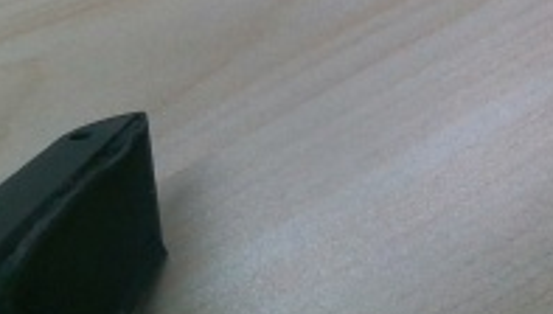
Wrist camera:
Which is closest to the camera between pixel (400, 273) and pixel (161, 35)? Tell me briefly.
Pixel (400, 273) is closest.
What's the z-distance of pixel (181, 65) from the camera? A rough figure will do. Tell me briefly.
Its depth is about 0.12 m.
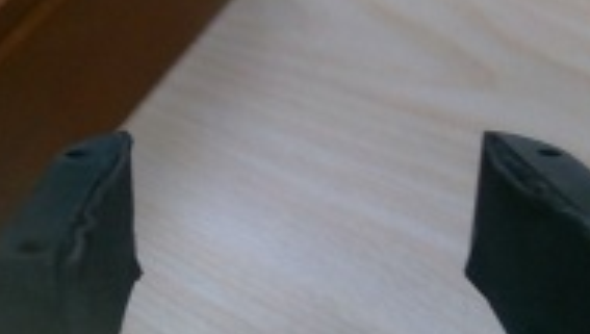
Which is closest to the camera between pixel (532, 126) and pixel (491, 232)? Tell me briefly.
Pixel (491, 232) is closest.
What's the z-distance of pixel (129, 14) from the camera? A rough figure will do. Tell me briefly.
Its depth is about 0.17 m.
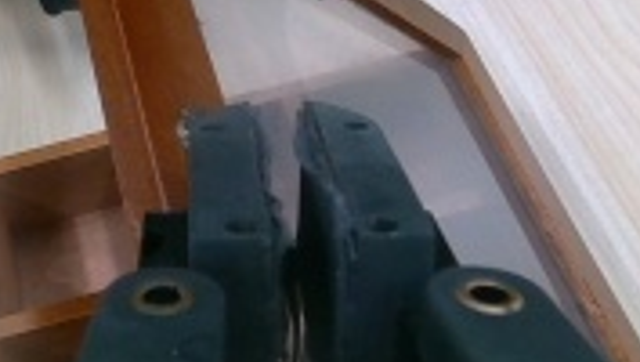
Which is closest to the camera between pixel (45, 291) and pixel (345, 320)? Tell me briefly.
Pixel (345, 320) is closest.
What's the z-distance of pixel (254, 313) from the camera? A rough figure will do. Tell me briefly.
Its depth is about 0.08 m.
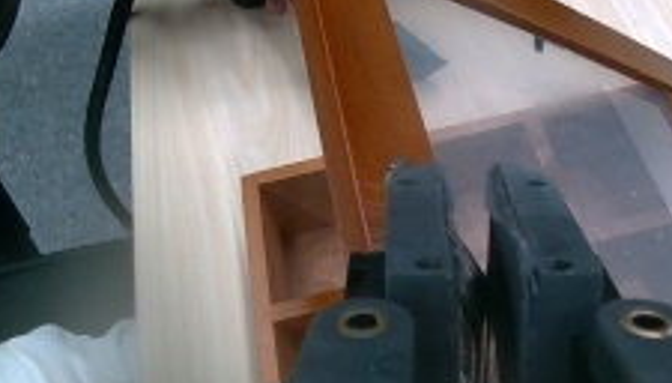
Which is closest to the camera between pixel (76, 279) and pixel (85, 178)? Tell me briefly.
Pixel (76, 279) is closest.
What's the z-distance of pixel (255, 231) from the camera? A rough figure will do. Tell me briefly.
Its depth is about 0.27 m.
